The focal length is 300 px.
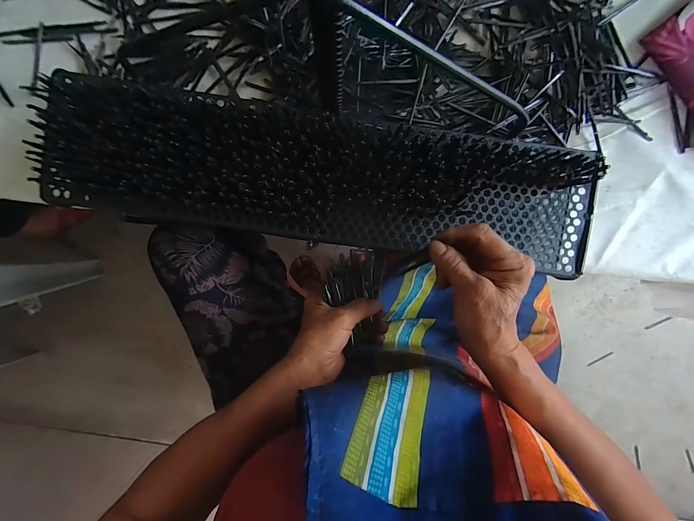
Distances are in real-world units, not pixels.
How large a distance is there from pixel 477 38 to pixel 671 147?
1.001ft

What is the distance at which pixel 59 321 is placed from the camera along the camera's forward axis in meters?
1.069

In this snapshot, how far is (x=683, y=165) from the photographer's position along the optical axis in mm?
415

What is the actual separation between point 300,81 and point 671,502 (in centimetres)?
170.5

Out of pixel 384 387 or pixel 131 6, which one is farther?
pixel 131 6

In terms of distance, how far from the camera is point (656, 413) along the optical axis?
1.017 m

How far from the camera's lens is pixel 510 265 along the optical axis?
24.6 centimetres

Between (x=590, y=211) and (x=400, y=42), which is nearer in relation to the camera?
(x=590, y=211)

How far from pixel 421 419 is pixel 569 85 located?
0.443 meters

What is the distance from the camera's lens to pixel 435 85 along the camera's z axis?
0.398 meters

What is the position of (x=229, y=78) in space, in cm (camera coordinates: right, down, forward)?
(-15.4, -23.9, 39.8)

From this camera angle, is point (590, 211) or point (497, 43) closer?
point (590, 211)

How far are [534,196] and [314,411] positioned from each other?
12.83 inches

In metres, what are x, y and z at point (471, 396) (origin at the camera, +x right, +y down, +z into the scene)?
(0.113, 0.124, 0.276)

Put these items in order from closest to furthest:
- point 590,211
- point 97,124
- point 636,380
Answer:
point 97,124
point 590,211
point 636,380

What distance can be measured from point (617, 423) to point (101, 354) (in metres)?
1.848

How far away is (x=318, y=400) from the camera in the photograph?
22.8 cm

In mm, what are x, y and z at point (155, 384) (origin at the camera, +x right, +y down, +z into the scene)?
(-756, 489, 1195)

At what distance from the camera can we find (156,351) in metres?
1.211

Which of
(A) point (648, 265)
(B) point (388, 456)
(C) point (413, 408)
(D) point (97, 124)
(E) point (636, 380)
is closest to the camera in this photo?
(B) point (388, 456)

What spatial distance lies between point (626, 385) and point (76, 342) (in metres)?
1.922

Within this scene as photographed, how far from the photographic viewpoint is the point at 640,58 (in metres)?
0.401

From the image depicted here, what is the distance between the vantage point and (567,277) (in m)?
0.349
